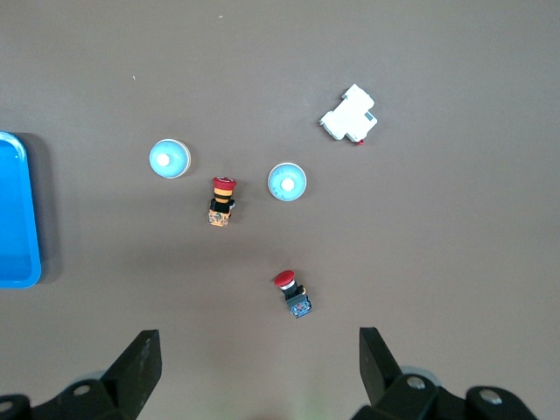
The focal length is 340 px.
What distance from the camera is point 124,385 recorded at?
0.379ft

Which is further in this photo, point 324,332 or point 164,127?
point 324,332

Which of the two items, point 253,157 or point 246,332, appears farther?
point 246,332

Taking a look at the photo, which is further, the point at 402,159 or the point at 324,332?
the point at 324,332

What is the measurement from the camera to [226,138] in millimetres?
556

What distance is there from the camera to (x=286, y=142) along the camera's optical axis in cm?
55.7

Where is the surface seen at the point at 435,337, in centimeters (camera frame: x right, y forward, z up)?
(28.5, 62.6, -23.5)

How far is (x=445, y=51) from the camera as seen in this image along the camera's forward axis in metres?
0.526

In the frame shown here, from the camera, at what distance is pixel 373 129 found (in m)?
0.552

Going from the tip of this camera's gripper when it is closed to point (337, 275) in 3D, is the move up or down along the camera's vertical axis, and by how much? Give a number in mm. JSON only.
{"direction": "down", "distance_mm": 54}

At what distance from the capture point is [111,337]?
628mm

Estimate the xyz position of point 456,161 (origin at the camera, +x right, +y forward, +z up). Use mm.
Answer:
(290, 561, 83)

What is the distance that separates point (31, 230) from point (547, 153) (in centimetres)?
86.3

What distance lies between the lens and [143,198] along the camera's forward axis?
0.575 m

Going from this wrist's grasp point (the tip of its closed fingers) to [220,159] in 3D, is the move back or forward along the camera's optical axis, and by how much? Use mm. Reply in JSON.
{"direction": "forward", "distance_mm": 399}

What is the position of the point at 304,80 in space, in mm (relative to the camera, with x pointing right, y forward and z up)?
(37, 537, 209)

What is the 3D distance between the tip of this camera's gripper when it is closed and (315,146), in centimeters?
43.3

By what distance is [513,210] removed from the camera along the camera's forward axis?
577mm

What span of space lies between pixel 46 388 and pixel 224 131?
60.5 cm

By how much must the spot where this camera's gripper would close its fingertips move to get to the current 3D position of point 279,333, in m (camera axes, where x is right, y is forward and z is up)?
(0.006, 0.462, -0.167)

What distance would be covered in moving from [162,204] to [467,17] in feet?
1.874

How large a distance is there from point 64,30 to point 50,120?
142mm

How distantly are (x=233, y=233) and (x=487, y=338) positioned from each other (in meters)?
0.511

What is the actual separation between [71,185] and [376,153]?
0.517 meters

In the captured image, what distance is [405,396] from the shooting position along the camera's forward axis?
0.321ft
